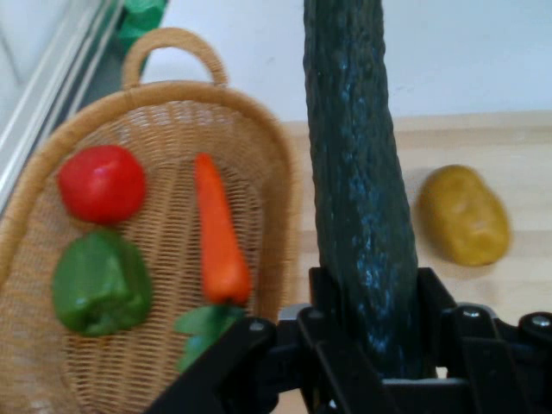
Q1. Along the viewing direction, how far away is point (400, 353) (millimeters)?
A1. Approximately 154 millimeters.

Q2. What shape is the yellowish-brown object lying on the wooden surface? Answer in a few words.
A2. Roughly oval

Q3. depth of point (429, 139)
(in millimeters)
A3. Approximately 534 millimeters.

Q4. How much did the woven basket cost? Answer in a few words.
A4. Can't tell from the photo.

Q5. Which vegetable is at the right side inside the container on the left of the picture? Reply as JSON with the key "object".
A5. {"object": "carrot"}

Q6. How far are the cucumber at pixel (358, 172) and point (400, 353) from each other (millimeters)?
A6. Approximately 57 millimeters.

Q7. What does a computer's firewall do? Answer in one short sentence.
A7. It filters network traffic to block unwanted connections.

Q8. From this vantage point, how far off is the cucumber at pixel (358, 172) (millimeters)?
A8. Approximately 169 millimeters.

